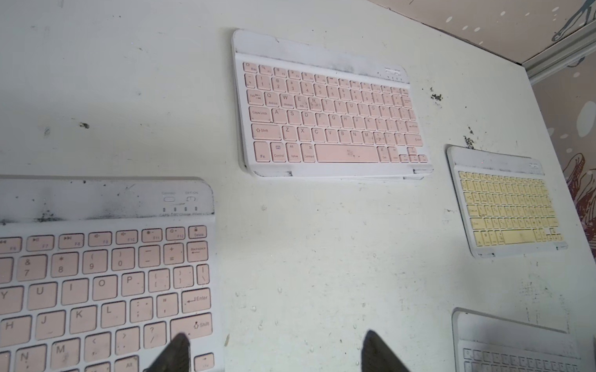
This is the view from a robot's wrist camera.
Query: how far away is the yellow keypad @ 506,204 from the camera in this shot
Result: 42.3 cm
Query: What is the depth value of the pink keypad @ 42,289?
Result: 14.6 cm
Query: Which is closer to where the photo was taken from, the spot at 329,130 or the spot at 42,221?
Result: the spot at 42,221
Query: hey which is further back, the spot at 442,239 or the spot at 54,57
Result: the spot at 442,239
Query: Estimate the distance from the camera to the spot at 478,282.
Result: 34.5 cm
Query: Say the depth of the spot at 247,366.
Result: 19.3 cm
